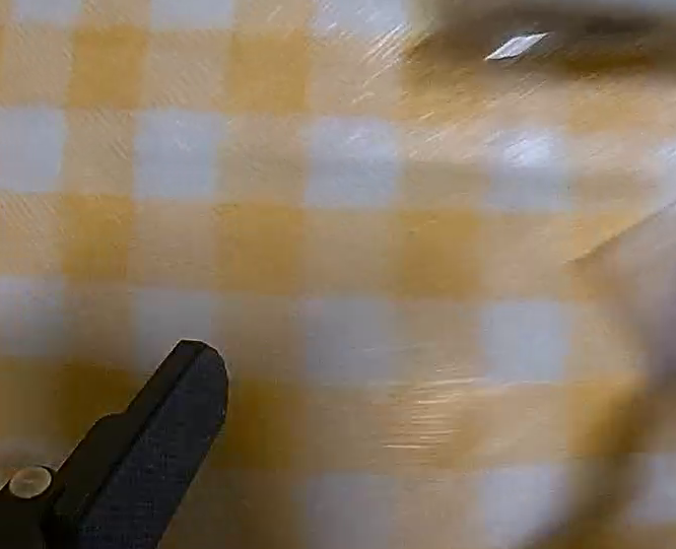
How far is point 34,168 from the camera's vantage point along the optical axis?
0.135 m

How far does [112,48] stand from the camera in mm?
132

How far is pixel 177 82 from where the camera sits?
0.131m

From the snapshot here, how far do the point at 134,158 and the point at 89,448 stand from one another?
68 mm

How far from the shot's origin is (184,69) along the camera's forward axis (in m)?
0.131

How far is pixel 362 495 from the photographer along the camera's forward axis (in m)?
0.134

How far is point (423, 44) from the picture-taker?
0.127 meters

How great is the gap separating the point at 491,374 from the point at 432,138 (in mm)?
50

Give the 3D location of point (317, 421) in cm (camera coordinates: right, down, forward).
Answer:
(-0.5, 3.1, 13.3)

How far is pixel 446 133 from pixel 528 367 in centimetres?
5.2

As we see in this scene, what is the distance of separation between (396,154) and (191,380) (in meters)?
0.061

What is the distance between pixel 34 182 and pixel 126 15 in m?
0.043

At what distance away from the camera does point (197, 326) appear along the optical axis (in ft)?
0.438

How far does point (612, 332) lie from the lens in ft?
0.419

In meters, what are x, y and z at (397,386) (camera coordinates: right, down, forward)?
(0.012, 0.023, 0.132)

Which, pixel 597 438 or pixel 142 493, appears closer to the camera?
pixel 142 493

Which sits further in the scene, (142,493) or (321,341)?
(321,341)

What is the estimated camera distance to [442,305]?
13.0 centimetres

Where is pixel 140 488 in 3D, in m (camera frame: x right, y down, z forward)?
(-0.030, 0.032, 0.088)

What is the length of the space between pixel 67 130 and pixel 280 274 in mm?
58

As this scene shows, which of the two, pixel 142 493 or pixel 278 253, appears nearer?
pixel 142 493
